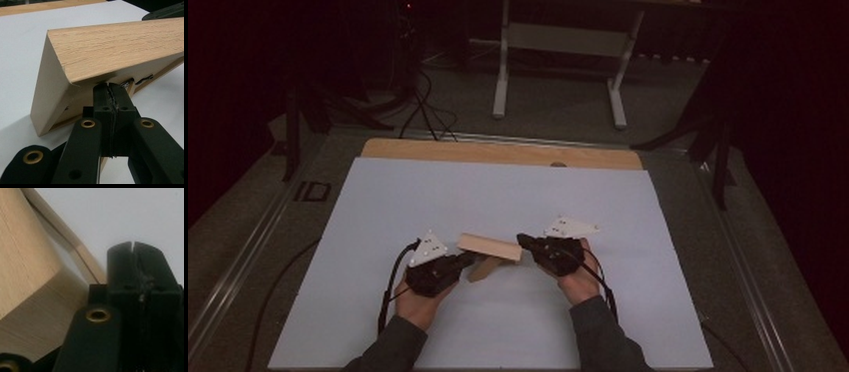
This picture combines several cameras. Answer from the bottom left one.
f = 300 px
Could you check if the surface at (15, 213) is closer to the camera than 0.04 meters?
Answer:
No
Nearer to camera: the surface at (148, 203), or the surface at (52, 277)? Use a full sentence.
Answer:
In the depth comparison of the surface at (148, 203) and the surface at (52, 277), the closer one is the surface at (52, 277).
What distance is the surface at (103, 234) from the camera at? Round it. Use a full sentence.
Answer:
Measured from the camera, the surface at (103, 234) is 0.26 meters away.
Along the viewing direction, how far away is the surface at (37, 271)? Round it. Use a full sentence.
Answer:
The surface at (37, 271) lies at roughly 0.08 meters from the camera.
So how far away from us is the surface at (40, 306) in this picture? Round it. Use a full sentence.
Answer:
The camera is separated from the surface at (40, 306) by 0.08 meters.
I need to know: is the surface at (13, 288) over 0.04 meters from the camera?
Answer:
Yes
